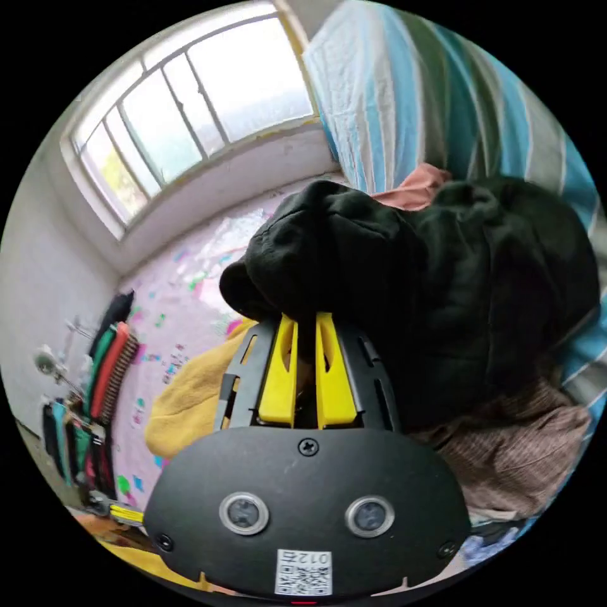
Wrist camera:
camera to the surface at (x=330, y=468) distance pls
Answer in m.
0.038 metres
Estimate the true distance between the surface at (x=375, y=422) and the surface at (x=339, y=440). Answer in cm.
2.0 centimetres
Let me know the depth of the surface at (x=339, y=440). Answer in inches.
1.8 inches
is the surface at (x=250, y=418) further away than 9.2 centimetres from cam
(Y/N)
N
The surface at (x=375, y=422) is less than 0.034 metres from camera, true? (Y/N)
N
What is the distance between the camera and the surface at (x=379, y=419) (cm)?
5.7 centimetres
